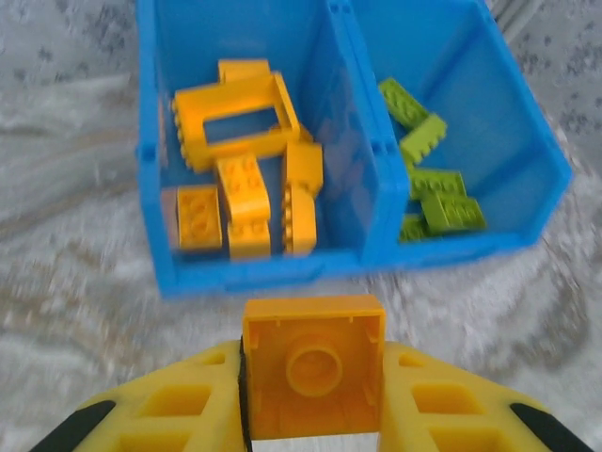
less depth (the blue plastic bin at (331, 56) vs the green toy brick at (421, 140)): The blue plastic bin.
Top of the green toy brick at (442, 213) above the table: 4.7 cm.
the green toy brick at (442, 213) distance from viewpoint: 31.9 cm.
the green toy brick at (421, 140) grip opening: 2.6 cm.
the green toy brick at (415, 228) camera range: 33.5 cm.
